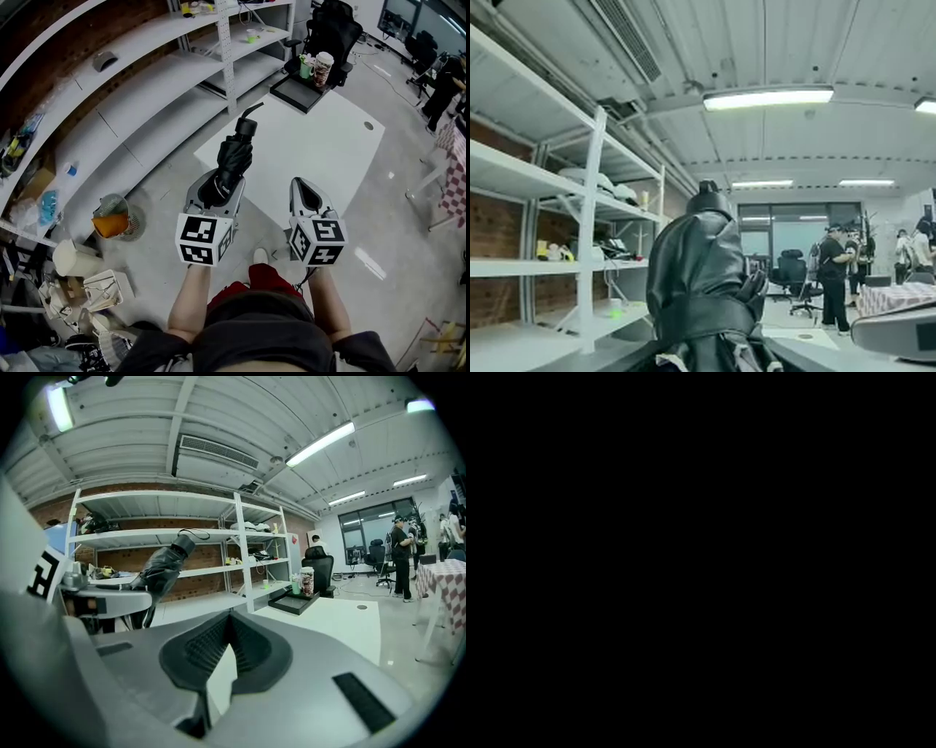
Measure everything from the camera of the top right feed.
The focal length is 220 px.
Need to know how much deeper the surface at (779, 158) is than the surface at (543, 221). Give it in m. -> by 2.53 metres
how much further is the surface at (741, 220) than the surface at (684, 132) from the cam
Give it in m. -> Around 2.05 metres deeper.
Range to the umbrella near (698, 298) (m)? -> Maybe 0.08 metres.
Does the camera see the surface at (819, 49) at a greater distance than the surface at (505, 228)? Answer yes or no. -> yes
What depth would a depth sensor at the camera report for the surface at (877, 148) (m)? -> The camera is 3.29 metres from the surface at (877, 148).
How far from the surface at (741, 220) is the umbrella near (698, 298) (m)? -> Around 5.41 metres, point to point.
